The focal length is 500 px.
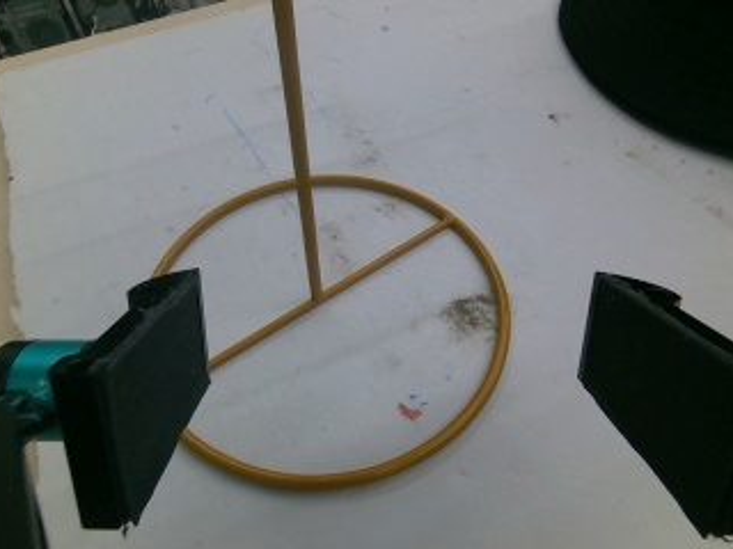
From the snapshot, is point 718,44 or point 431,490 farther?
point 718,44

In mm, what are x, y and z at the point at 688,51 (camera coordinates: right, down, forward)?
(211, -147, 333)

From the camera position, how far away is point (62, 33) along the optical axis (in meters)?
1.221

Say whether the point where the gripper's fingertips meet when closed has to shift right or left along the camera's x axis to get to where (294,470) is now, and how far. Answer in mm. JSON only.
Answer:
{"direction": "left", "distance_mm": 31}

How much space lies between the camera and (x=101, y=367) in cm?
6.4

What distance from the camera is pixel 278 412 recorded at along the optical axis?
192 millimetres

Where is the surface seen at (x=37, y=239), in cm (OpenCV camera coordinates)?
(-17.2, -1.9, 25.2)

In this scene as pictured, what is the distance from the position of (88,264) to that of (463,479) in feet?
0.657

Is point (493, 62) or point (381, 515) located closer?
point (381, 515)

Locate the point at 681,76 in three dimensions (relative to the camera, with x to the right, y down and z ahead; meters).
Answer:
(0.198, -0.125, 0.319)

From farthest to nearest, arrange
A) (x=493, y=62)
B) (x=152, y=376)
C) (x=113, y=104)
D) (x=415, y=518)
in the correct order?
(x=493, y=62)
(x=113, y=104)
(x=415, y=518)
(x=152, y=376)

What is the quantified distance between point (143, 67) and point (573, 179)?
308mm

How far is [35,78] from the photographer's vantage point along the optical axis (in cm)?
35.4

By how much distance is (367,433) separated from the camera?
7.34 inches

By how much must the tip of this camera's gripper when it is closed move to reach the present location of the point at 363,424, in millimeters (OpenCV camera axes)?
(-6, 50, 75)

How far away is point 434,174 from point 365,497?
17.5 cm

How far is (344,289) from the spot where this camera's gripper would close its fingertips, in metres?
0.116

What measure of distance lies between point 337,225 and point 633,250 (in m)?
0.144

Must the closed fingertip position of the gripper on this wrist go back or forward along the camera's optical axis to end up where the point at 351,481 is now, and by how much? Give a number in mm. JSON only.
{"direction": "forward", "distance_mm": 60}

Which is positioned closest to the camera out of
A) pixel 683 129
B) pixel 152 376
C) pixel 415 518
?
pixel 152 376

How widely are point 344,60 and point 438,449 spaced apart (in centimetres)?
28.6

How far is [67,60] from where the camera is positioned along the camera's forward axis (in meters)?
0.370

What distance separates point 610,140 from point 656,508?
0.678 feet

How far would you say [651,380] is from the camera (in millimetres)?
85

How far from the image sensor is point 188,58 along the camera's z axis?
1.207ft

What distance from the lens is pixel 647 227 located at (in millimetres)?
252

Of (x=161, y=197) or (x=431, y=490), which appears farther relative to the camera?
(x=161, y=197)
